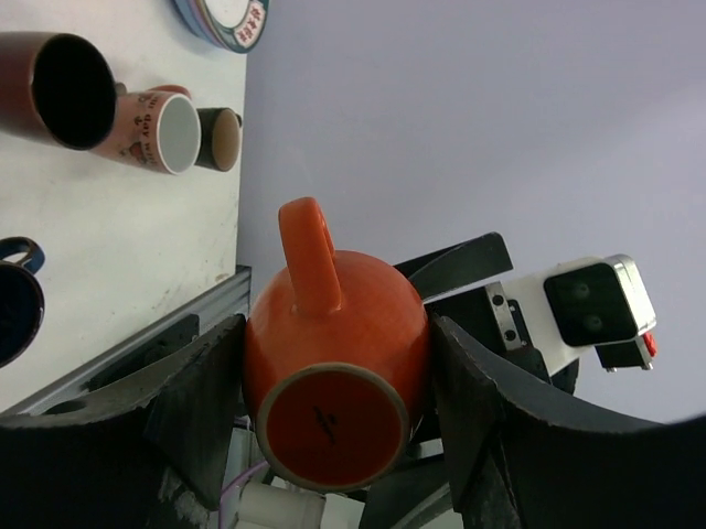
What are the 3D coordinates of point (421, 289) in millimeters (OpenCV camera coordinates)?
(30, 10, 206)

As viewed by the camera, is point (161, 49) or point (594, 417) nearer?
point (594, 417)

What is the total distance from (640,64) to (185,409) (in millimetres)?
749

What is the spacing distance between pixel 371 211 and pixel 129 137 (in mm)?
441

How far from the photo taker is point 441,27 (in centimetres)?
65.0

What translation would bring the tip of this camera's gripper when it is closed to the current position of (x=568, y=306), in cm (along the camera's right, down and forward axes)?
(12.3, -0.3, 8.8)

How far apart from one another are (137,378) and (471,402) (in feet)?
0.223

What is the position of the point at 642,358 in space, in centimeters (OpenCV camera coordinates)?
(13.8, 4.4, 20.8)

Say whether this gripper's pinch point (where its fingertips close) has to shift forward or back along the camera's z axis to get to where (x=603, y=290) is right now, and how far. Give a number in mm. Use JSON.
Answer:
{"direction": "forward", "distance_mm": 70}

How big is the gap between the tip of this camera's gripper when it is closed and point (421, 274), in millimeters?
74

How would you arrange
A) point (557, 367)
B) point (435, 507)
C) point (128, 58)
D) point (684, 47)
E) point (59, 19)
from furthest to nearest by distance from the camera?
point (684, 47) > point (128, 58) > point (59, 19) > point (557, 367) > point (435, 507)

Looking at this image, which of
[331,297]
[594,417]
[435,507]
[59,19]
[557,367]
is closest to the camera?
[594,417]

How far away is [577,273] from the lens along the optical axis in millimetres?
229

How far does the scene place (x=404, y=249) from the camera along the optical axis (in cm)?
73.9

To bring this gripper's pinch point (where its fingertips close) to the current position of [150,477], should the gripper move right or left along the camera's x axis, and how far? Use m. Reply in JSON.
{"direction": "left", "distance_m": 0.026}

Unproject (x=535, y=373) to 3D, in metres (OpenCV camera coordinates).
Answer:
(0.089, 0.053, 0.217)

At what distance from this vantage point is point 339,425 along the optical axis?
108 mm

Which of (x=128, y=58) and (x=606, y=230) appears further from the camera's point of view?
(x=606, y=230)

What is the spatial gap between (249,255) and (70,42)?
545mm

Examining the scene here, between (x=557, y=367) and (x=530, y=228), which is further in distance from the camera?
(x=530, y=228)

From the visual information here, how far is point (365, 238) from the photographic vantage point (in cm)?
74.7

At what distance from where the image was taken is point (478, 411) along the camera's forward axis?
79mm

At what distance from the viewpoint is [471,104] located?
66.8 cm

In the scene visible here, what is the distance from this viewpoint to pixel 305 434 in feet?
0.357

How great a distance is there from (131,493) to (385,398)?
0.057 m

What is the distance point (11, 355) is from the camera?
251mm

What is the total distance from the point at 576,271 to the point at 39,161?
0.393 m
